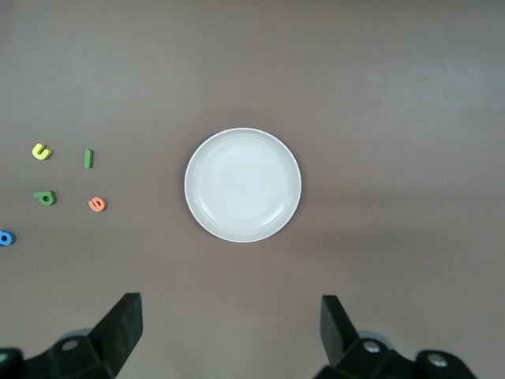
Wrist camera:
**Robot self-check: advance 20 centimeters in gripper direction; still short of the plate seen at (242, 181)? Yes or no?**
yes

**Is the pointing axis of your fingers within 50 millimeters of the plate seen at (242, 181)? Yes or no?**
yes

